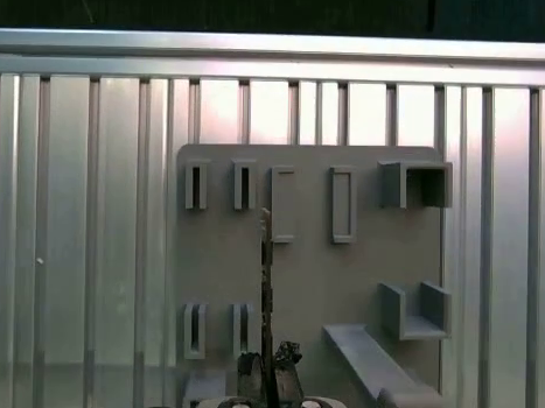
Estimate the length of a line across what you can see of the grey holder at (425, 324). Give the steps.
Actual size ≈ 4.8 cm
Opposite edges: (381, 311), (449, 311)
Size in the image = 449 − 381 = 68 px
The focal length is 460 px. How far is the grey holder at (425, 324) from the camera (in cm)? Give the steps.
Depth = focal length × actual size ÷ size in the image = 460 × 4.8 ÷ 68 = 32.5 cm
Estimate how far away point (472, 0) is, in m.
1.185
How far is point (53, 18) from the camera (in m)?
1.167
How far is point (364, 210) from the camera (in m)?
0.361
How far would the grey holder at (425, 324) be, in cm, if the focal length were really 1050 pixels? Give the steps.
Depth = focal length × actual size ÷ size in the image = 1050 × 4.8 ÷ 68 = 74.1 cm
